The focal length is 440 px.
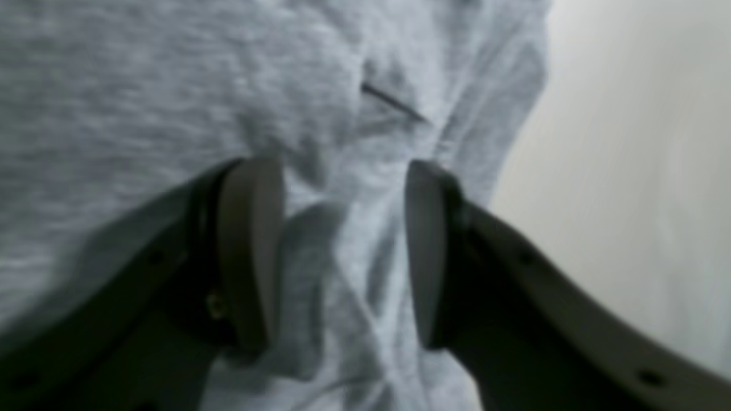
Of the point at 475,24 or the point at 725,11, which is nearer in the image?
the point at 475,24

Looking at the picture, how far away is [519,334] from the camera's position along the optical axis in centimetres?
7.0

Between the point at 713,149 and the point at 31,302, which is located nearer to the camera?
the point at 31,302

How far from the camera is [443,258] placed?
0.287ft

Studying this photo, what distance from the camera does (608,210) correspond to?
0.655 feet

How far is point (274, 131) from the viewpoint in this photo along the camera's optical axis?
115 millimetres

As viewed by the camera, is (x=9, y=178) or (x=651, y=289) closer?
(x=9, y=178)

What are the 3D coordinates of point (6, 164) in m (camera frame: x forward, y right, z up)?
(0.093, -0.079, 0.009)

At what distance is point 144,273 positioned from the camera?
0.075 m

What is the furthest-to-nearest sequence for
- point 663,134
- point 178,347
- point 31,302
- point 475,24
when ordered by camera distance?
point 663,134 > point 475,24 > point 31,302 > point 178,347

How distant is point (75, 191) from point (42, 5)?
0.041 meters

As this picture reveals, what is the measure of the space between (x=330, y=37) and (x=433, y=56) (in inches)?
1.52

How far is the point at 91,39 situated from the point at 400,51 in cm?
8.1

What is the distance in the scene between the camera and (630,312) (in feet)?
0.715

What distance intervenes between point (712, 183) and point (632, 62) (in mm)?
91

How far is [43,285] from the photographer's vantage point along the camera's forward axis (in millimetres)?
98

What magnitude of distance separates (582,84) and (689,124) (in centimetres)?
7.7

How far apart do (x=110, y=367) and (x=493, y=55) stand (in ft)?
0.471

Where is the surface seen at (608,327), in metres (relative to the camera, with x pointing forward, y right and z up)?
(0.062, 0.033, -0.017)

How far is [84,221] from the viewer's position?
10.1 centimetres

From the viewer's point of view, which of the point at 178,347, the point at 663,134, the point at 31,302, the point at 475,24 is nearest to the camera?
the point at 178,347

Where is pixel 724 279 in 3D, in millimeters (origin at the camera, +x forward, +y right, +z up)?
(253, 200, -42)

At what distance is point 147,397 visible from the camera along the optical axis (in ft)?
0.224
